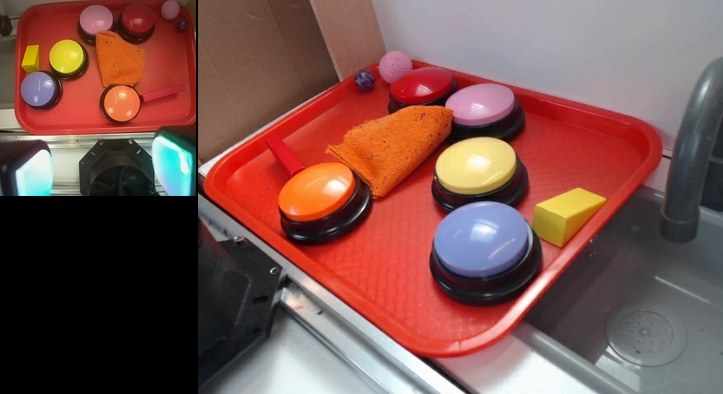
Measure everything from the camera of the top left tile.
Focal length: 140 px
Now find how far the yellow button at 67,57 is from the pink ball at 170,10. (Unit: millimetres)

255 mm

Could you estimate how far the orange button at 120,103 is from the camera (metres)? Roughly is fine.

0.26 m

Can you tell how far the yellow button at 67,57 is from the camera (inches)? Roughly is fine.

11 in

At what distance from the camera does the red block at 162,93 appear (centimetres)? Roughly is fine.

27 cm

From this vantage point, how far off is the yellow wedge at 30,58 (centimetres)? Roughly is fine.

29 cm

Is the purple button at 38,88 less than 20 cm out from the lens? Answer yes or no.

No

